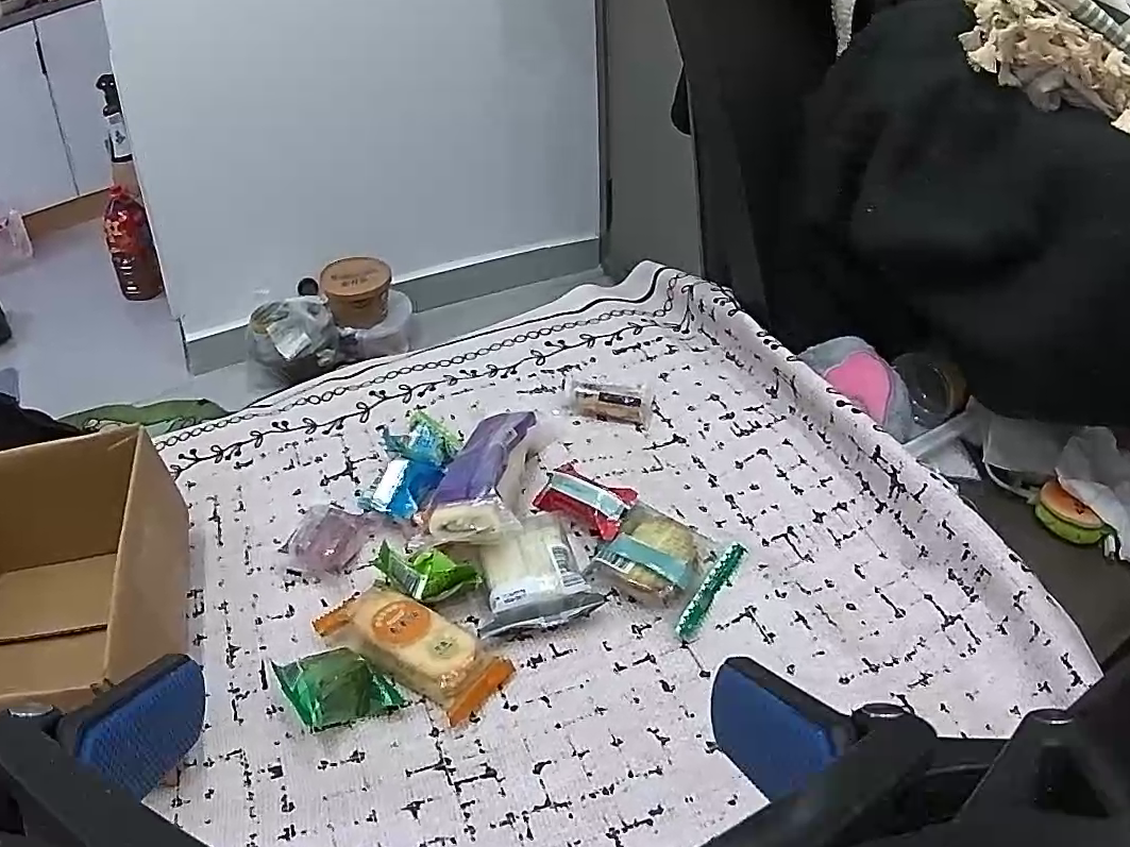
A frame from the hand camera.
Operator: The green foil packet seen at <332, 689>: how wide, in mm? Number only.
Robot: 49
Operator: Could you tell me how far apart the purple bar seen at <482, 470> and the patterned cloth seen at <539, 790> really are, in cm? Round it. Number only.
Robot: 18
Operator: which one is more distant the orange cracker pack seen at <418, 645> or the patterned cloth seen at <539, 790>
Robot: orange cracker pack
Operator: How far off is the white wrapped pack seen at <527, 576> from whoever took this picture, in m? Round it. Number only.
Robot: 0.41
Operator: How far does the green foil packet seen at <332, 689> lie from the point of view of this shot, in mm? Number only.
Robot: 369
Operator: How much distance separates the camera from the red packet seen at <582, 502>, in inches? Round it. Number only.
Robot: 18
